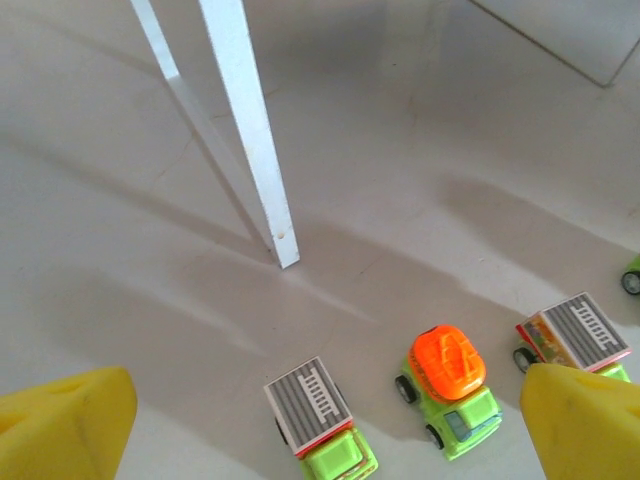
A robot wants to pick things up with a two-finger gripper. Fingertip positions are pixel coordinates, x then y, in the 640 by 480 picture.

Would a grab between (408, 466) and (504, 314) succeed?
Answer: No

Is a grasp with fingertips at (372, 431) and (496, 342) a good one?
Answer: Yes

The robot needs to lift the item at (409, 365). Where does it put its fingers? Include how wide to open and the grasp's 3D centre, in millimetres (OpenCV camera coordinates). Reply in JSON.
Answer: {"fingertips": [[393, 424], [488, 365]], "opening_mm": 54, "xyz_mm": [56, 71, 180]}

